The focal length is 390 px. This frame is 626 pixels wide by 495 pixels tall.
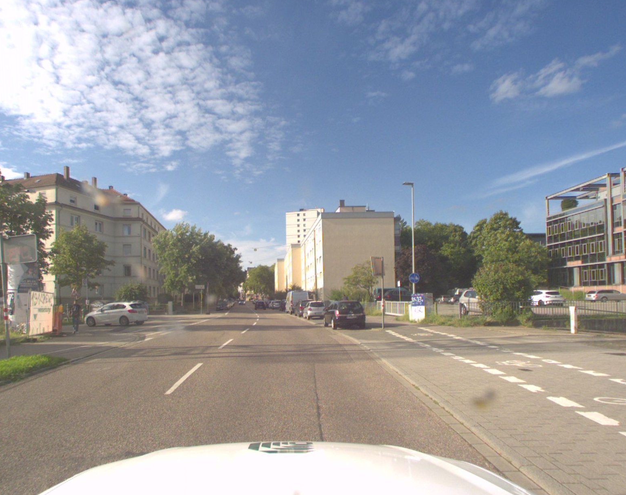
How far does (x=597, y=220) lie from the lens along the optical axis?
5955 cm

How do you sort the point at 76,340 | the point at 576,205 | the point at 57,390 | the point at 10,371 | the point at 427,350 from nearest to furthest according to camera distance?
the point at 57,390
the point at 10,371
the point at 427,350
the point at 76,340
the point at 576,205

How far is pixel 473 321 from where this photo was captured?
19.0 metres

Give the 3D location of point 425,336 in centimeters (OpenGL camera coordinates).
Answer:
(415, -336, -1502)

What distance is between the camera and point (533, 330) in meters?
16.4

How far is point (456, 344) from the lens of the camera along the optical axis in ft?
41.0

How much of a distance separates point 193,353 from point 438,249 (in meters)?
64.8

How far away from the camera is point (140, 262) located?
187 feet

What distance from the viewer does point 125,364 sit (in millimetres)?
9086

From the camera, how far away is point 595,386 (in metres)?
6.37

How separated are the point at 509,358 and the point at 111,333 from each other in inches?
718

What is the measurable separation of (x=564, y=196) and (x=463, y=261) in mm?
19054

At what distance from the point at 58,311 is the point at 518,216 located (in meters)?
73.4

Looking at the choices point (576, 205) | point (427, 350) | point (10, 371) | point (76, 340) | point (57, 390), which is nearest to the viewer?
point (57, 390)

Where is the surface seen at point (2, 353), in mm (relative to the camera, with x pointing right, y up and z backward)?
(-9664, -3195, -11048)

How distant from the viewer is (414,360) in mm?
9128

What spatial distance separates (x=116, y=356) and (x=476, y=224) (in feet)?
240

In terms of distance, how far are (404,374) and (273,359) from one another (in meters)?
3.38

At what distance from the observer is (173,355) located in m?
10.5

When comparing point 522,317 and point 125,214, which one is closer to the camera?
point 522,317

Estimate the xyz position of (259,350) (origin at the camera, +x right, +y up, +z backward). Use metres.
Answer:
(-1.62, -3.00, -11.29)

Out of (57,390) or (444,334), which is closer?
(57,390)

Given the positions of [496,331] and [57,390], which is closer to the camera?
[57,390]
